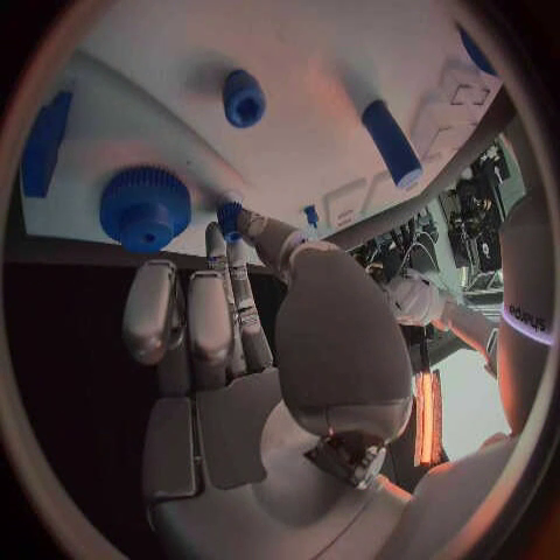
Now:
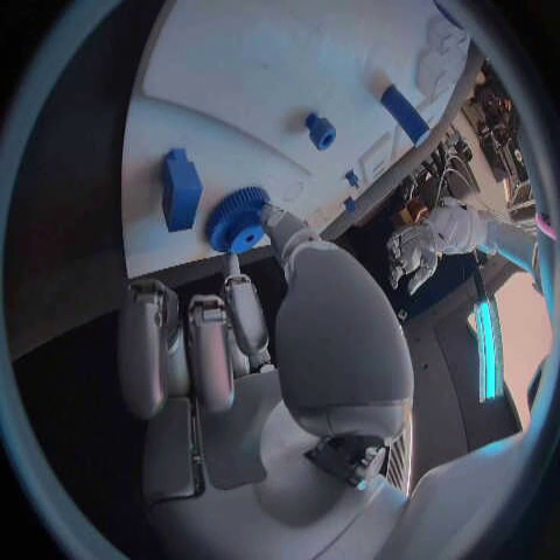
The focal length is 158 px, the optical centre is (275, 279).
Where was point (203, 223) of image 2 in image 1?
[99, 194]
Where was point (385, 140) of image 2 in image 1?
[359, 187]
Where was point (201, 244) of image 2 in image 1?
[98, 223]
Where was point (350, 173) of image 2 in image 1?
[310, 208]
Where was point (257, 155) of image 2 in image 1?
[163, 123]
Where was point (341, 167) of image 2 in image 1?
[298, 195]
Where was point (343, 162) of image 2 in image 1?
[301, 190]
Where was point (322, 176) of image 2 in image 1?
[270, 196]
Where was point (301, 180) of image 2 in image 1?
[238, 188]
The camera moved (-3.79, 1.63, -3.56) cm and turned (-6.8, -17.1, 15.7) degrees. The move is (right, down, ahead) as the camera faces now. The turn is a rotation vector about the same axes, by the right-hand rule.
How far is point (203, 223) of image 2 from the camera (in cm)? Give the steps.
Match in image 1: (99, 194)
Lens distortion: too large to triangulate
Depth by eye: about 11.5 cm
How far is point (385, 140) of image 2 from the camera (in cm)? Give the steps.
Match in image 1: (359, 187)
Lens distortion: too large to triangulate
Depth by eye: about 14.5 cm
